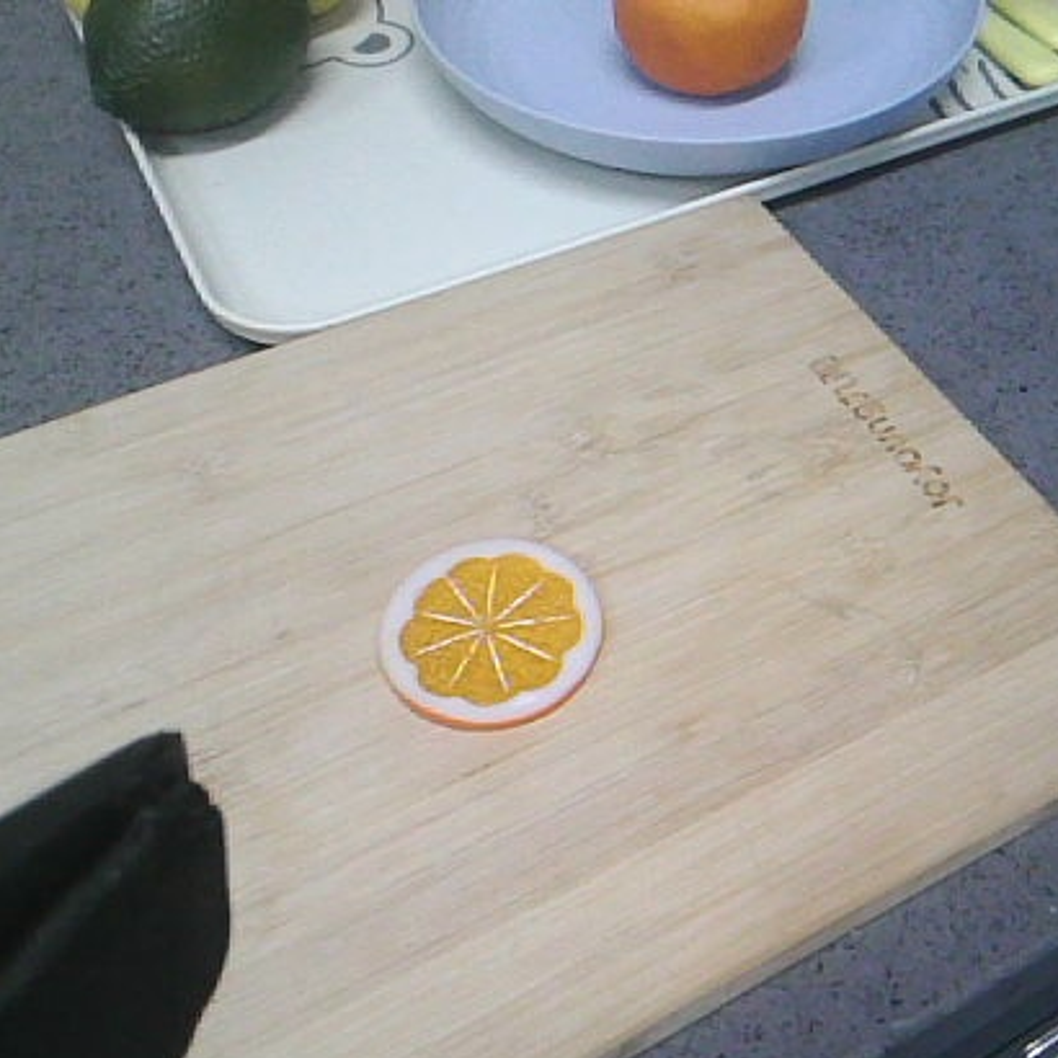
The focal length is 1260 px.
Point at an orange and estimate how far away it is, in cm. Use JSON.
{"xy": [690, 45], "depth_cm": 46.7}
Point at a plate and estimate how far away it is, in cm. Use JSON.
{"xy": [540, 65], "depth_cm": 52.0}
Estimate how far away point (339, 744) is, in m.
0.31
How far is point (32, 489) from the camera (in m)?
0.36
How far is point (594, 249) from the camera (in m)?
0.43
